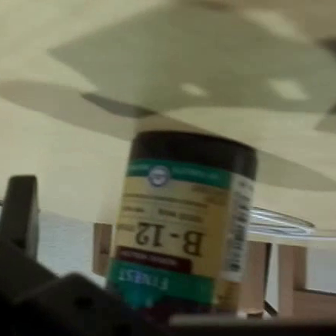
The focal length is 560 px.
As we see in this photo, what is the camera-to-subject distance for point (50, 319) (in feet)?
0.287

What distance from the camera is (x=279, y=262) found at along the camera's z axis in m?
0.854

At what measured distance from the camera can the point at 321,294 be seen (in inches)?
34.06

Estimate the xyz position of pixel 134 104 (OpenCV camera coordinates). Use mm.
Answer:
(-11, -20, 174)

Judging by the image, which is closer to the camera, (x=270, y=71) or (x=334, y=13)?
(x=334, y=13)

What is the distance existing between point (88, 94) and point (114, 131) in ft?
0.173

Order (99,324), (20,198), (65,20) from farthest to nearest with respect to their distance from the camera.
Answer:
(20,198) > (65,20) > (99,324)

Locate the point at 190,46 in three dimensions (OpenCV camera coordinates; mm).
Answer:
(5, -26, 123)

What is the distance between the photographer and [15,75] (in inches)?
6.19

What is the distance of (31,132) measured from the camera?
9.65 inches

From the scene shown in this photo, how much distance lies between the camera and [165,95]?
16.1cm

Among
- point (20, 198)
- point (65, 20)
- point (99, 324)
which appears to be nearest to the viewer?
point (99, 324)

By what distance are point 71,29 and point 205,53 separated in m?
0.030

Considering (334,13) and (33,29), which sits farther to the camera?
(33,29)

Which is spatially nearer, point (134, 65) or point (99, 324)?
point (99, 324)

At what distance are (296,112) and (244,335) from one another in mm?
80

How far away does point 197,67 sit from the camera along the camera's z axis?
0.444 ft

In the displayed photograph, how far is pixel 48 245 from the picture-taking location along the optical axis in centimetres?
125.6

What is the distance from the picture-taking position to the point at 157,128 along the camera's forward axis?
0.668 feet

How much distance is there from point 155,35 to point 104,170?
21.1 cm

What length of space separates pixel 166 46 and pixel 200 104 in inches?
1.69

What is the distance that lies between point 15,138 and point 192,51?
15.9 centimetres

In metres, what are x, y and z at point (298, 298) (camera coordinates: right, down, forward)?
(0.180, 0.185, 0.844)
